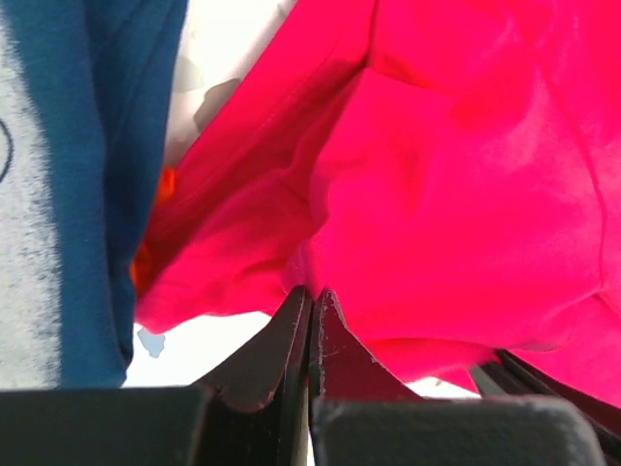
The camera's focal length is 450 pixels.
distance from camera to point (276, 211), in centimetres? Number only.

17.4

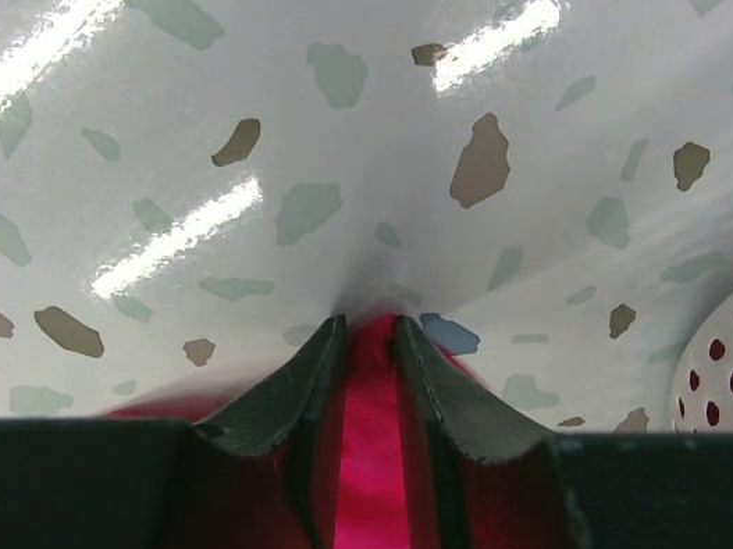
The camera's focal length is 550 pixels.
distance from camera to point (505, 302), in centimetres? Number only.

14.8

